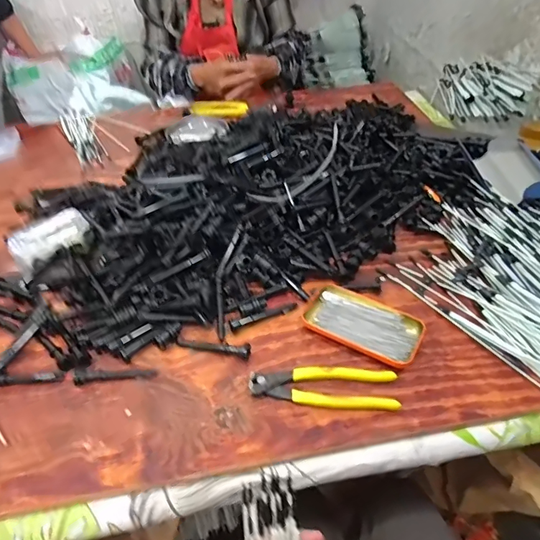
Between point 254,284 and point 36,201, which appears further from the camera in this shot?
point 36,201

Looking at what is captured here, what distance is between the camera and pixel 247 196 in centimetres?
69.5

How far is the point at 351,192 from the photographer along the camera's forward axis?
0.711 m

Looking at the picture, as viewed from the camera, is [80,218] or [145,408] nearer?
[145,408]

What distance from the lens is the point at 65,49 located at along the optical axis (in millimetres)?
1531

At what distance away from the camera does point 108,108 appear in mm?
1322

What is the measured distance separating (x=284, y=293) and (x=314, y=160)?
0.879ft

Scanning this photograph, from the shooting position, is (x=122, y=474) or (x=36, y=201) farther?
(x=36, y=201)

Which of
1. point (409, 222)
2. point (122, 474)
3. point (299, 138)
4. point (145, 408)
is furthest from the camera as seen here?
point (299, 138)

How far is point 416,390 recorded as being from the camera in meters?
0.507

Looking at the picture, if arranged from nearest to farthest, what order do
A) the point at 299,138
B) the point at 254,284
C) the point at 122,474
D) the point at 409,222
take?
the point at 122,474 → the point at 254,284 → the point at 409,222 → the point at 299,138

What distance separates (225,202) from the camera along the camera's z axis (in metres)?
0.672

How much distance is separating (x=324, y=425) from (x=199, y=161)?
0.535 meters

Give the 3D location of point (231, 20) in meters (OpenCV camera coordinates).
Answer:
(-0.113, -0.734, 1.293)

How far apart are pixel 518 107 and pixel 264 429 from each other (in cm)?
93.0

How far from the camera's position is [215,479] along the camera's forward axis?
1.492 ft

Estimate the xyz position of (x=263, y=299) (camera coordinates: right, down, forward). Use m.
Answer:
(-0.008, 0.039, 0.595)

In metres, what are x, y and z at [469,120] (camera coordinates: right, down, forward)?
(0.453, -0.339, 0.999)

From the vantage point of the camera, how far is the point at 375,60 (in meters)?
1.946

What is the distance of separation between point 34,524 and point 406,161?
760 millimetres

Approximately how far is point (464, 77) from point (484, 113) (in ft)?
0.603

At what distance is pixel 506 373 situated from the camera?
1.703 feet

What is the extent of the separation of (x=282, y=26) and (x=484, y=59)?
0.610 m
